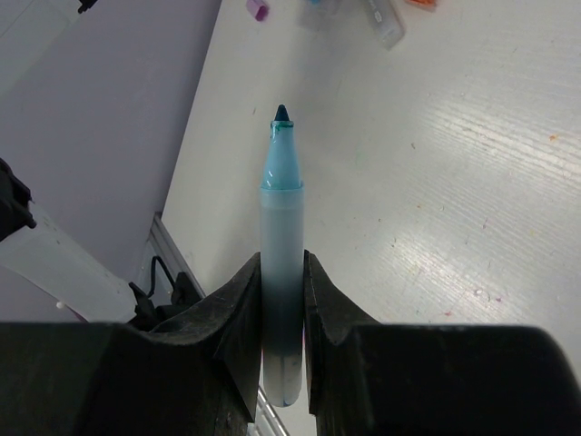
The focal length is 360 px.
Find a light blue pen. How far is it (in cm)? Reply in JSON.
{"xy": [281, 188], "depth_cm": 11.0}
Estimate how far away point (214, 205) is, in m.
0.599
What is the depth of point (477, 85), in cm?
28.4
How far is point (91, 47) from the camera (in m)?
0.583
